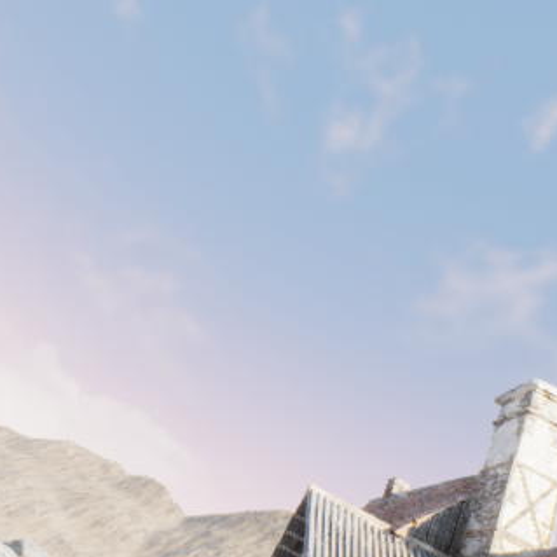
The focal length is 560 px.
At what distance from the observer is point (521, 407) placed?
1493 centimetres

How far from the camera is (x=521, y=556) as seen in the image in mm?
11391

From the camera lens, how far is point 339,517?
12841mm

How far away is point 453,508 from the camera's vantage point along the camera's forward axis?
47.1ft

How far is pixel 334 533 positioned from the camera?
40.3 feet

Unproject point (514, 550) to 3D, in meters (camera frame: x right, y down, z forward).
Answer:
(5.19, 6.16, 12.55)

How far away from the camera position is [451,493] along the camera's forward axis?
15.3m

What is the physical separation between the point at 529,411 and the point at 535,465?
134cm

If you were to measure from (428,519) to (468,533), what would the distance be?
93 cm

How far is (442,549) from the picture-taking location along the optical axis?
13.7m

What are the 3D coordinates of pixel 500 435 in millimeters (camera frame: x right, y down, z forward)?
(5603, 4210, 15013)

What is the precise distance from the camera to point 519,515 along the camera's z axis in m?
13.0

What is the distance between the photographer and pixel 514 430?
1456cm

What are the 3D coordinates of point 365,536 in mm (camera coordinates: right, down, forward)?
(2034, 6134, 12748)
